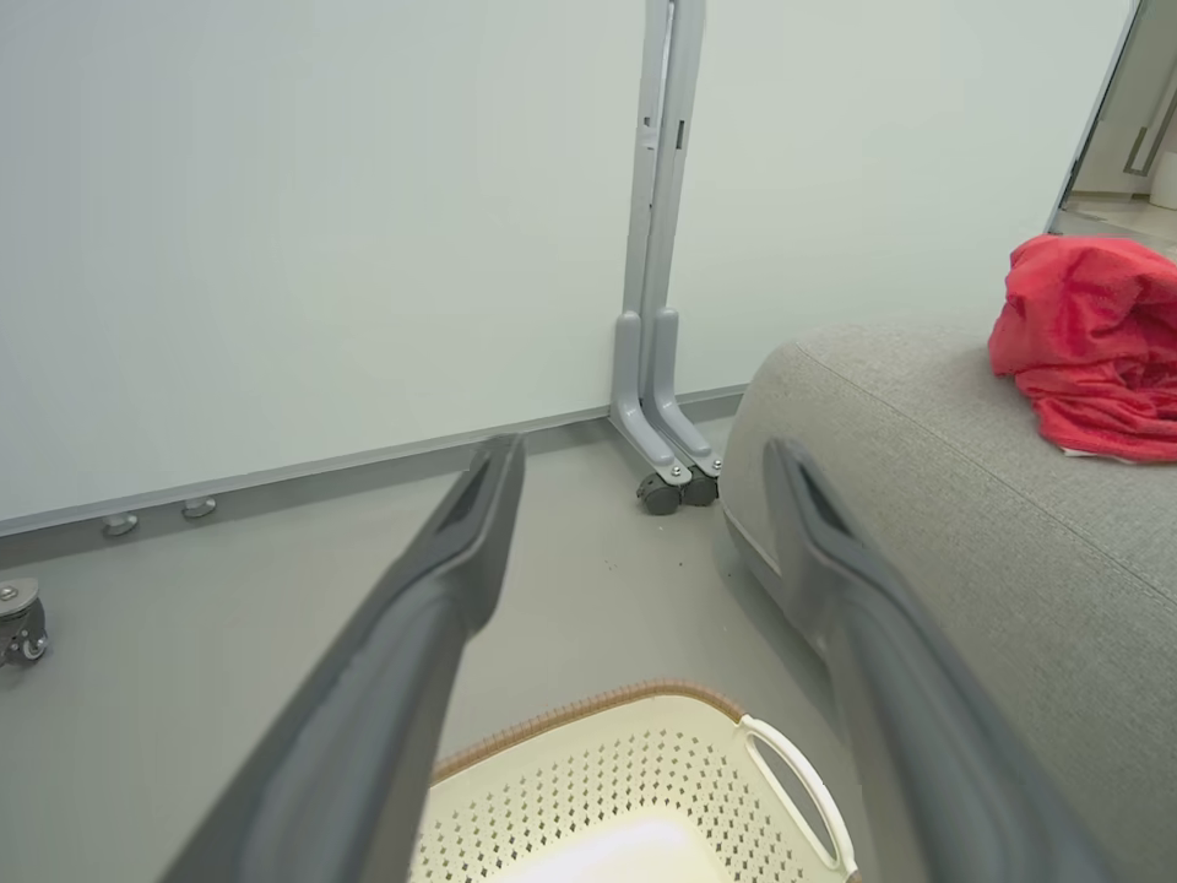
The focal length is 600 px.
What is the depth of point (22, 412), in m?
0.584
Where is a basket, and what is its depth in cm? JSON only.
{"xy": [623, 789], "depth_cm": 48.6}
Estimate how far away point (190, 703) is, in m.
0.559
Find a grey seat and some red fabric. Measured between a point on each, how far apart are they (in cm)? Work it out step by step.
Grey seat: at (1169, 602), depth ≈ 34.0 cm
Red fabric: at (1119, 335), depth ≈ 41.5 cm
Difference in the image plane ≈ 17.0 cm
Depth difference = 41.5 − 34.0 = 7.5 cm
Straight-line distance = √(difference in the image plane² + depth difference²) = √(17.0² + 7.5²) = 18.6 cm
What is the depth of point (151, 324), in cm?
60.7
